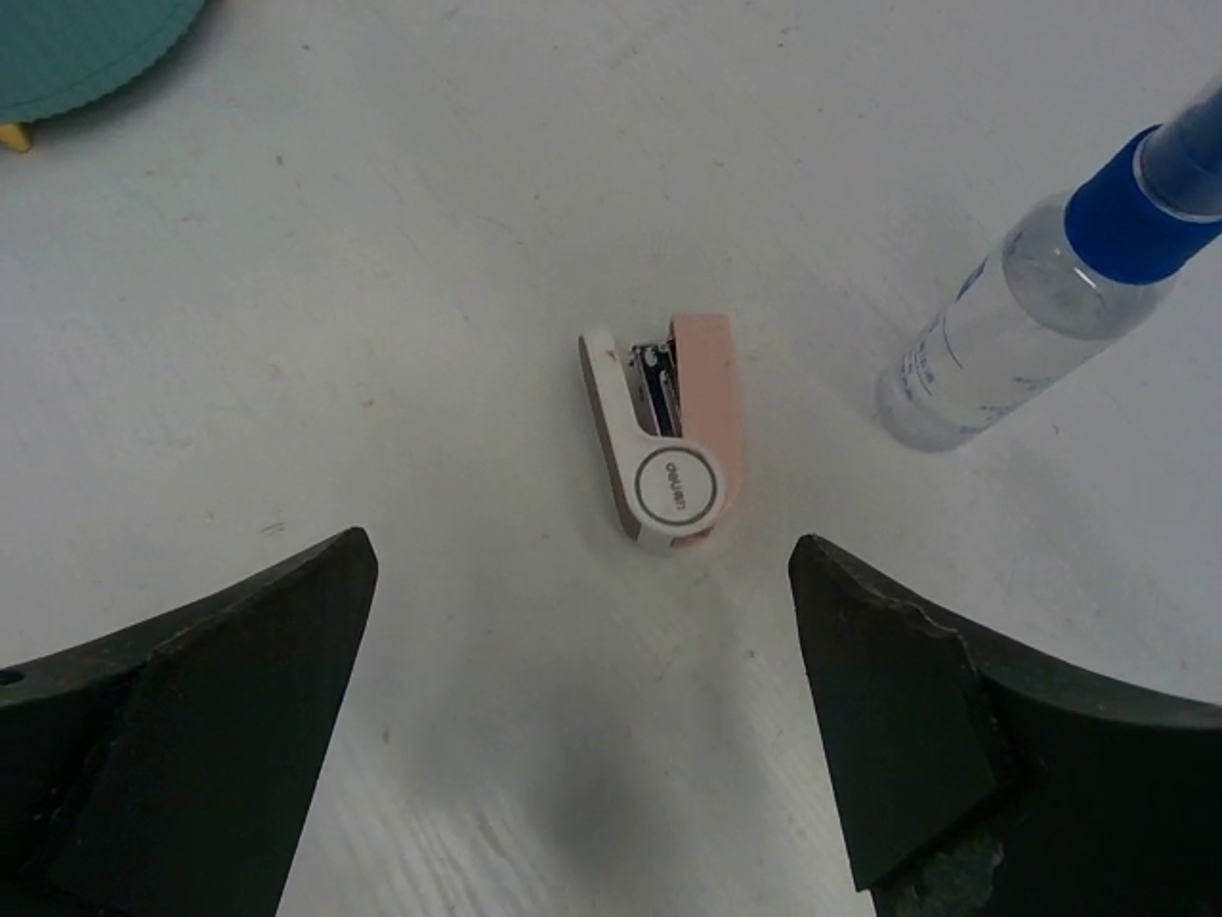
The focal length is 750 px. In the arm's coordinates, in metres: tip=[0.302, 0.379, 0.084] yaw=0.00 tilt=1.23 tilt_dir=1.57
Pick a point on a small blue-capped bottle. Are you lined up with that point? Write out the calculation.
Small blue-capped bottle: pixel (1093, 258)
Going straight down, the gripper lands at: (587, 605)
Offset right in the image ~ 0.094 m
Offset up in the image ~ 0.048 m
Image right, in the arm's axes = (cos(yaw), sin(yaw)) = (cos(0.00), sin(0.00)) = (1.000, 0.000)
Image up, in the arm's axes = (-sin(yaw), cos(yaw)) = (0.000, 1.000)
Move = offset right * image right + offset up * image up = 0.094 * (1.000, 0.000) + 0.048 * (0.000, 1.000) = (0.094, 0.048) m
Target = tip + move = (0.302, 0.379) + (0.094, 0.048) = (0.396, 0.427) m
Length of the move = sqrt(0.094**2 + 0.048**2) = 0.106 m
Lined up (within 0.02 m)? 0.106 >= 0.02, so no
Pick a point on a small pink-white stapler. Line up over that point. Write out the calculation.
Small pink-white stapler: pixel (663, 400)
Going straight down, the gripper lands at: (587, 605)
Offset right in the image ~ 0.020 m
Offset up in the image ~ 0.051 m
Image right, in the arm's axes = (cos(yaw), sin(yaw)) = (cos(0.00), sin(0.00)) = (1.000, 0.000)
Image up, in the arm's axes = (-sin(yaw), cos(yaw)) = (0.000, 1.000)
Move = offset right * image right + offset up * image up = 0.020 * (1.000, 0.000) + 0.051 * (0.000, 1.000) = (0.020, 0.051) m
Target = tip + move = (0.302, 0.379) + (0.020, 0.051) = (0.322, 0.430) m
Length of the move = sqrt(0.020**2 + 0.051**2) = 0.055 m
Already lined up (within 0.02 m)? 0.055 >= 0.02, so no
